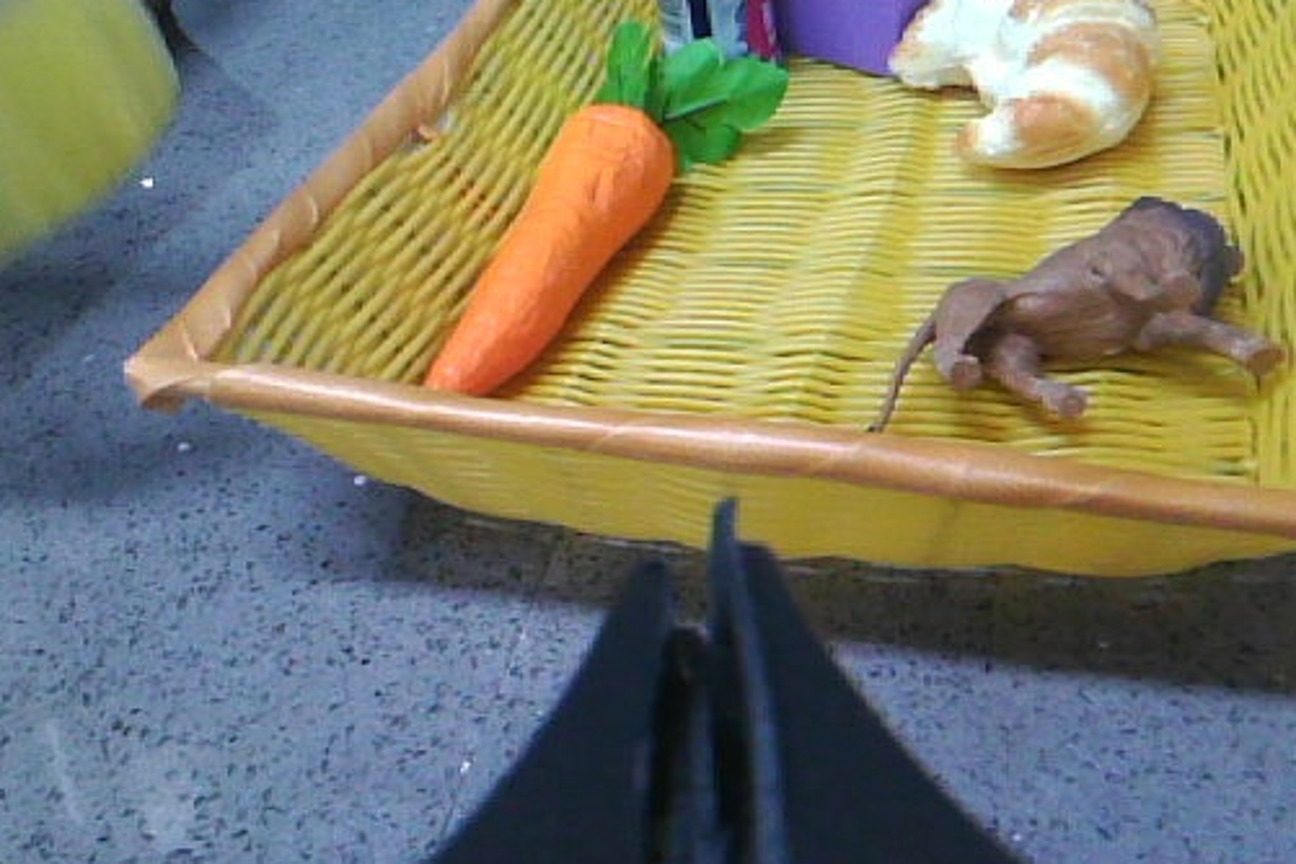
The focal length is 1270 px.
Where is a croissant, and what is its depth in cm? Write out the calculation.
Location: (1056, 42)
Edges: (891, 64), (1155, 64)
Apparent span = 1155 − 891 = 264 px
Physical span ≈ 9.5 cm
Distance from the camera = focal length × physical span / apparent span = 1270 × 9.5 / 264 = 45.7 cm
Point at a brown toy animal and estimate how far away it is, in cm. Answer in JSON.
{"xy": [1131, 288], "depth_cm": 33.3}
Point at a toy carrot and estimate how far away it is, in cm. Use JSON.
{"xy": [676, 112], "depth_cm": 45.0}
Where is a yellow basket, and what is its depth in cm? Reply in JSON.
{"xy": [723, 366], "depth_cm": 36.6}
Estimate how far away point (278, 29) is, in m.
0.615
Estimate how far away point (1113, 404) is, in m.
0.337
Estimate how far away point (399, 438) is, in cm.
27.7
